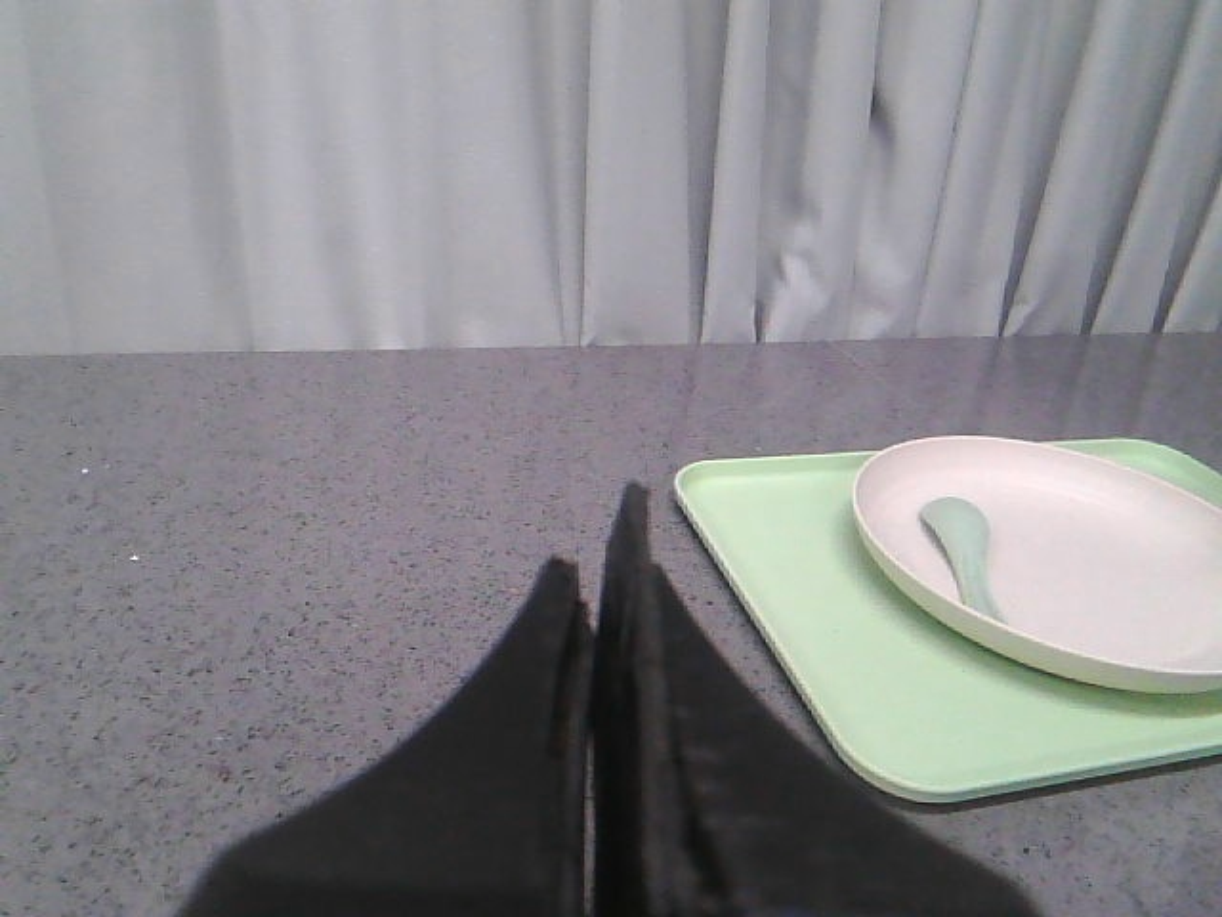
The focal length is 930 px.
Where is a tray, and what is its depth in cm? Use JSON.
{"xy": [944, 721], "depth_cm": 40.8}
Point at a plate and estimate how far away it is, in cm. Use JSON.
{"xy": [1104, 554], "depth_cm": 54.1}
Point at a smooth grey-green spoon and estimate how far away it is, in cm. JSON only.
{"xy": [957, 520], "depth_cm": 53.3}
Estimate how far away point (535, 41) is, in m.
0.691
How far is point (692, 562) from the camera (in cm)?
50.8
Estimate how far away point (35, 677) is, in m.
0.391
